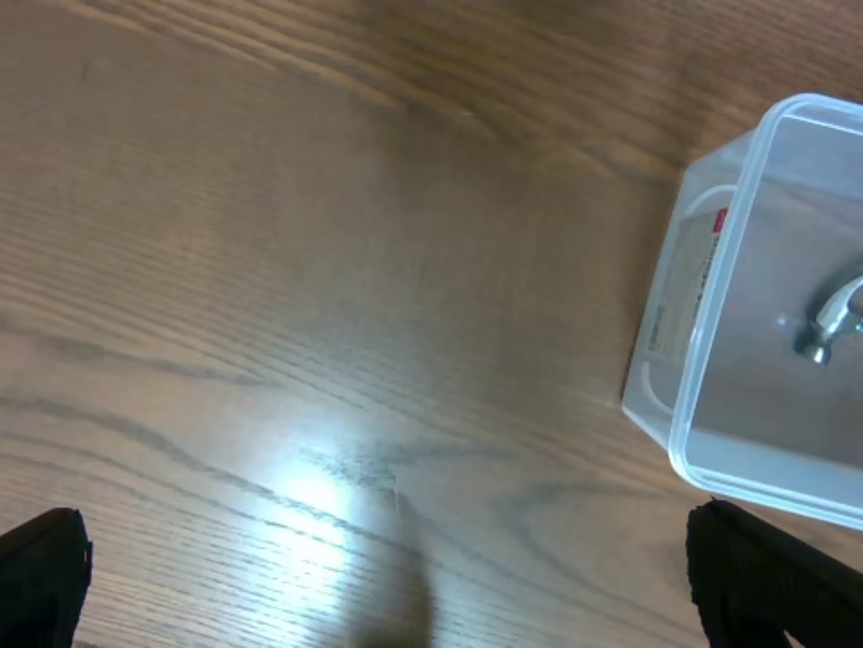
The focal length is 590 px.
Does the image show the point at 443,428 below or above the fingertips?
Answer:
above
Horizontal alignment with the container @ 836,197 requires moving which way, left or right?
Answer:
right
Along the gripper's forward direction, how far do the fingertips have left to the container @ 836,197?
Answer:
roughly 28 centimetres
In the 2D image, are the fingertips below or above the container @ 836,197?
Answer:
below
